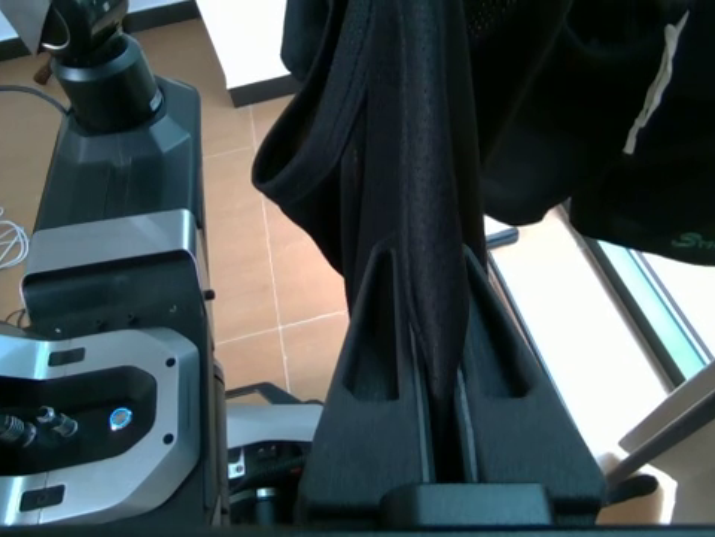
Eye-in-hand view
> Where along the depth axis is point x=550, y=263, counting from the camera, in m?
1.383 m.
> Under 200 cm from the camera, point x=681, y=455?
Yep.
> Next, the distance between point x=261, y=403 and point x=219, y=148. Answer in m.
1.102 m.
